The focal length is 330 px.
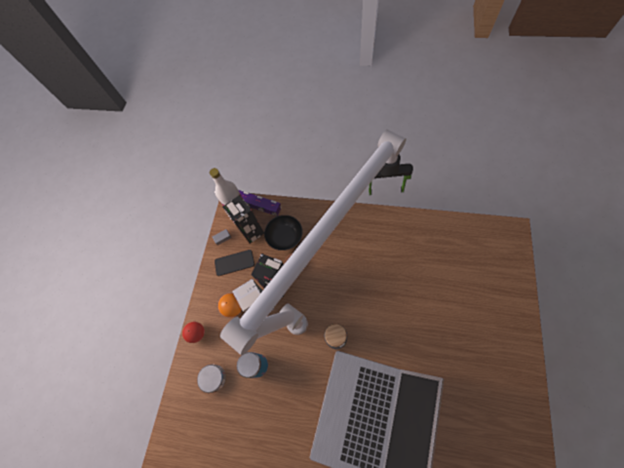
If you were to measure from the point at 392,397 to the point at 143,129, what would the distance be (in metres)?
2.335

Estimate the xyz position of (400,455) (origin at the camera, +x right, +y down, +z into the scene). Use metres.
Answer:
(0.239, 0.601, 0.893)

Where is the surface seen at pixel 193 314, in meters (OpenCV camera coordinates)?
(-0.422, 0.287, 1.174)

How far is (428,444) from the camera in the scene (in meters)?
0.817

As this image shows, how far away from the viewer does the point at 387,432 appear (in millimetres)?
972

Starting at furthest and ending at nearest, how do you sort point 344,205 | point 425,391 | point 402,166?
point 402,166 → point 425,391 → point 344,205

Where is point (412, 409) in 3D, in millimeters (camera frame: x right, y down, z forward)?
(280, 486, 915)

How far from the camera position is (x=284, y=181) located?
2.074 metres

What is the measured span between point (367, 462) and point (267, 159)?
172.1cm

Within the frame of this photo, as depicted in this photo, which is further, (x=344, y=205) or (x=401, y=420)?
(x=401, y=420)

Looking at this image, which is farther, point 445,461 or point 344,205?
point 445,461

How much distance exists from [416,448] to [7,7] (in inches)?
108.14

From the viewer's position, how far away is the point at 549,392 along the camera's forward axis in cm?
150.7

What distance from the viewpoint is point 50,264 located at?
1994 mm

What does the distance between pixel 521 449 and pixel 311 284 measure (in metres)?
0.776

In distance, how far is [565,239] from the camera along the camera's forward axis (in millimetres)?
1774

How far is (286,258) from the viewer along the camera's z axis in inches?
47.40

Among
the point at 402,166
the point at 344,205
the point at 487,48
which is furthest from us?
the point at 487,48

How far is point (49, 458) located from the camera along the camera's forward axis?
1585 mm

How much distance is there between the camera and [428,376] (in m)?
0.906

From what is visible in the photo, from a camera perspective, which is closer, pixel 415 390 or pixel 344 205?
pixel 344 205

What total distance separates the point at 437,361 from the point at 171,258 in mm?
1538

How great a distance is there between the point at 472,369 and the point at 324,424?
19.27 inches
